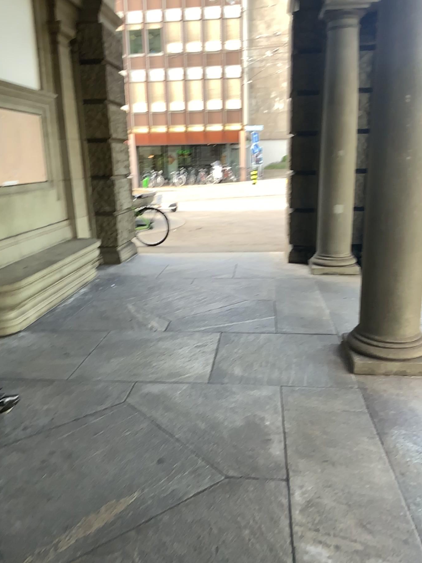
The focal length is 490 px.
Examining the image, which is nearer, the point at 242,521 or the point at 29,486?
the point at 242,521

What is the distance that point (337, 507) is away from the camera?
2.12m

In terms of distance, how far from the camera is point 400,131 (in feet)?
10.2

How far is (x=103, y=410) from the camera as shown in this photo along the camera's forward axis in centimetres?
298

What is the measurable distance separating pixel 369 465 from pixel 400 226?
62.4 inches

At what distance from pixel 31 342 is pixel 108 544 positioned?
96.5 inches

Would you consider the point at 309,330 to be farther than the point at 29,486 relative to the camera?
Yes

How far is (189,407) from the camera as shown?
9.84ft

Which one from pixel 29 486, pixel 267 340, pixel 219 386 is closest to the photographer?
pixel 29 486

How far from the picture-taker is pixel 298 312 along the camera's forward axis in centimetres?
470

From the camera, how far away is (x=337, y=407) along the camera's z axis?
297cm

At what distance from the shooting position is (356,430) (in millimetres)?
2713

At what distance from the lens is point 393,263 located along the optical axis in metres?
3.32

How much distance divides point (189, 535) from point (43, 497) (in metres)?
0.70

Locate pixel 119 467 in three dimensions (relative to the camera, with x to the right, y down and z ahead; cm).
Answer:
(-45, 91, 242)

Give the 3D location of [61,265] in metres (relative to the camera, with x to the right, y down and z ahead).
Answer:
(-1.51, -0.16, 5.00)

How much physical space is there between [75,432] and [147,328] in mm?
1688

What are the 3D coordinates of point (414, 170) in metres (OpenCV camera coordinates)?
(1.30, -0.71, 3.15)

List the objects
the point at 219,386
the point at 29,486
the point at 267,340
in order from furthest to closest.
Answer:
the point at 267,340 → the point at 219,386 → the point at 29,486

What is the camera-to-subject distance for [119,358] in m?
3.74

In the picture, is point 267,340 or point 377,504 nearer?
point 377,504

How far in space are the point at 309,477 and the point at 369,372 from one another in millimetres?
1275

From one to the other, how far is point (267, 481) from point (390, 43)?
271 cm
